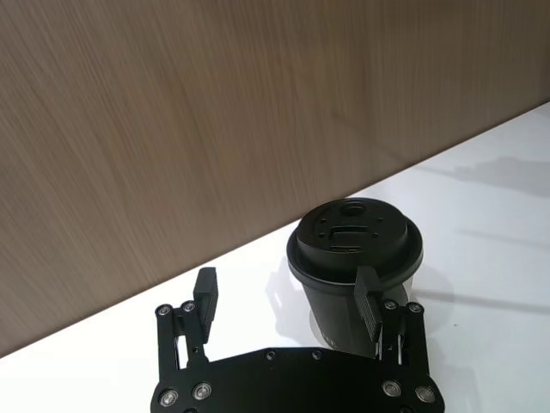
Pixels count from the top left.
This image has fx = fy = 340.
Please tell me the depth of point x=394, y=45 as seen from the camera. A rough figure will do.
38 centimetres
Can the camera see the lid right now?
yes
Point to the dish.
no dish in view
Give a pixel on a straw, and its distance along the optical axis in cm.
straw not found
